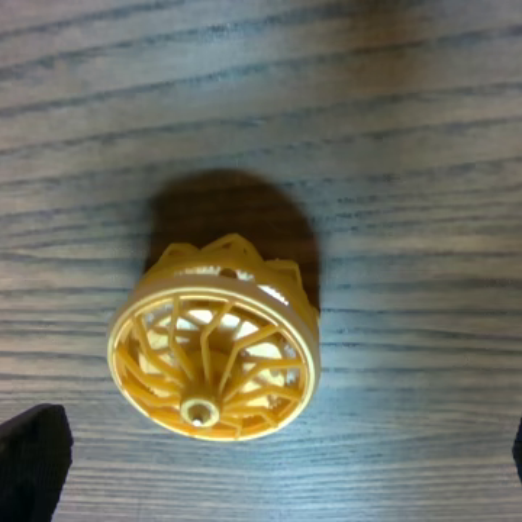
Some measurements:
Is the yellow wheel seen at (213, 331) on the left or right of the gripper as seen in the photo?
=> The yellow wheel seen at (213, 331)? left.
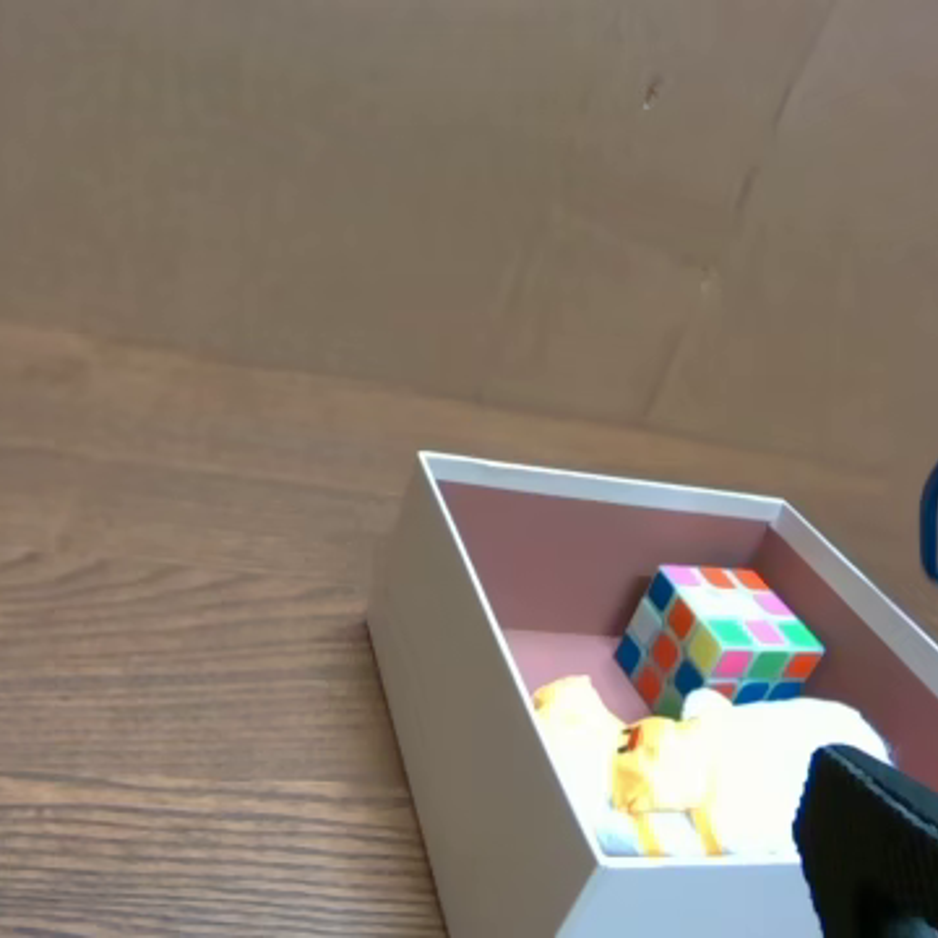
Is the cube seen at (715, 637) on the left or right of the gripper as seen in the photo?
=> The cube seen at (715, 637)? right.
